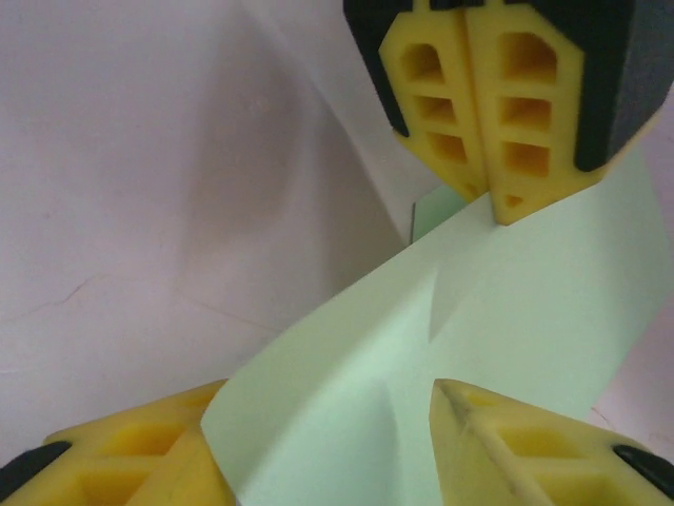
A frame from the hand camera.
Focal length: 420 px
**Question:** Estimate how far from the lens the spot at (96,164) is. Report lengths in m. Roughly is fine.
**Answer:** Looks like 0.11 m.

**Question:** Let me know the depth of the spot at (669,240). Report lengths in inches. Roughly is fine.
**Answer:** Close to 8 in.

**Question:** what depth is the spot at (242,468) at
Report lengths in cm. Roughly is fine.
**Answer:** I'd estimate 7 cm.

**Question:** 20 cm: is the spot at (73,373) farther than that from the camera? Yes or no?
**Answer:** No.

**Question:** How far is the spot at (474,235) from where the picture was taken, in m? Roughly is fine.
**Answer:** Close to 0.11 m.

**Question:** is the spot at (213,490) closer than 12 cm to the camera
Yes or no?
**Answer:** Yes.

